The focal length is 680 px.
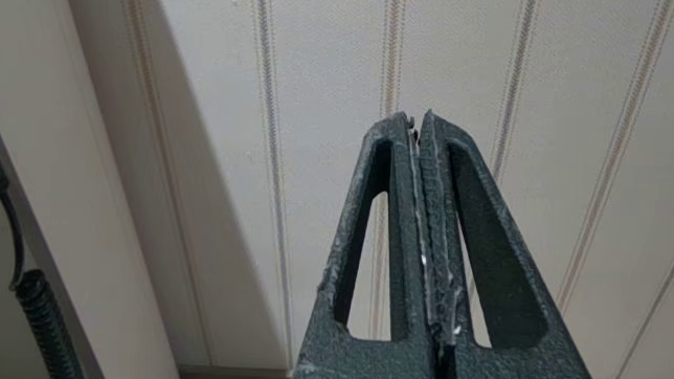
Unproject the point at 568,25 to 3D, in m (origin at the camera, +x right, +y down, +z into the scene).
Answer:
(0.219, -0.155, 0.619)

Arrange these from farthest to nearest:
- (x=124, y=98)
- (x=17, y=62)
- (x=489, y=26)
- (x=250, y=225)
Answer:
(x=250, y=225)
(x=124, y=98)
(x=489, y=26)
(x=17, y=62)

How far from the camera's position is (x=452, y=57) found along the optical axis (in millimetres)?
650

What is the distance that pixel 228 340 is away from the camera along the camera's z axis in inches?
39.21

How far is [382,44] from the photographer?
0.646 m

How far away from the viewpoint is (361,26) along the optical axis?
635 millimetres

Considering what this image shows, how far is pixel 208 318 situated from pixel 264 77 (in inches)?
16.50

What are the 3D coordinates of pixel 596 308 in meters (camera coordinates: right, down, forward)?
(0.344, 0.157, 0.886)

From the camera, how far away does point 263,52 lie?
661 millimetres

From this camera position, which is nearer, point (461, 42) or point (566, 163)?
point (461, 42)

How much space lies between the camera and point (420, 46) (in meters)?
0.645

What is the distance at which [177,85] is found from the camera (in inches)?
27.31

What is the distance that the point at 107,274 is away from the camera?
69.2 cm

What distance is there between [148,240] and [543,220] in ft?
1.598

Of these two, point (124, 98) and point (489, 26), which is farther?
point (124, 98)

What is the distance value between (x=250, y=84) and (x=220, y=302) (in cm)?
36.6

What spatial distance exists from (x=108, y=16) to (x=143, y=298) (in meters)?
0.357

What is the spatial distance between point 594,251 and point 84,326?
1.913 ft

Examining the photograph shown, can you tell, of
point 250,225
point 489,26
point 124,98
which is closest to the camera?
point 489,26

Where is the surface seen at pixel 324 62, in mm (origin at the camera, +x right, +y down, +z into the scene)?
(-12, -127, 663)

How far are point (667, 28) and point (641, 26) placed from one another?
0.025 meters

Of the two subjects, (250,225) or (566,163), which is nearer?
(566,163)

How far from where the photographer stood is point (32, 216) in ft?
1.714
